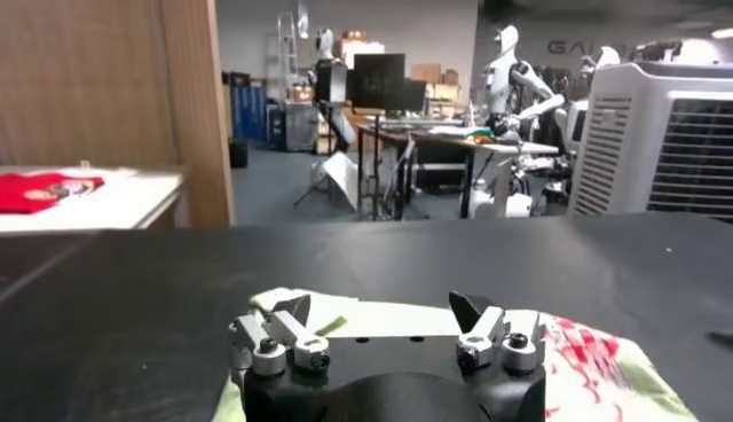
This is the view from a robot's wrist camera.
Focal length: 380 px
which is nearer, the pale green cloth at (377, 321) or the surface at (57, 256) The pale green cloth at (377, 321)
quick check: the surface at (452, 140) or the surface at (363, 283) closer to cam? The surface at (363, 283)
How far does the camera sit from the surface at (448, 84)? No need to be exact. 685 cm
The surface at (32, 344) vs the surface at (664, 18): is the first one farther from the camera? No
